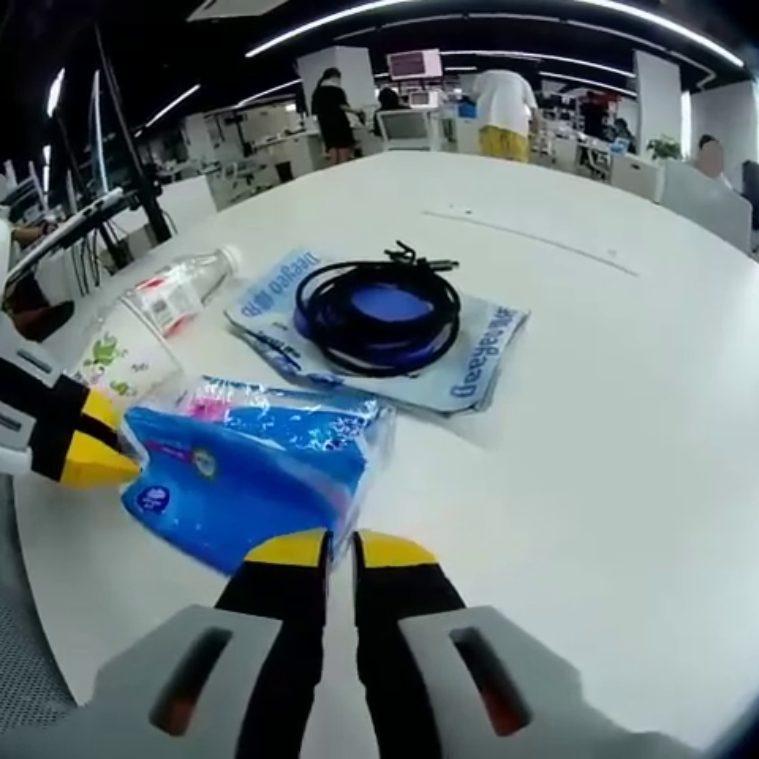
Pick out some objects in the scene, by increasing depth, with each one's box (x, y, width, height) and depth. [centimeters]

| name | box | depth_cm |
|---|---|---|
| white paper cup | [73, 299, 110, 114] | 19.6 |
| coiled black cable | [296, 240, 164, 138] | 20.6 |
| clear plastic bottle | [123, 247, 117, 90] | 27.2 |
| gray office chair | [376, 109, 60, 41] | 214.6 |

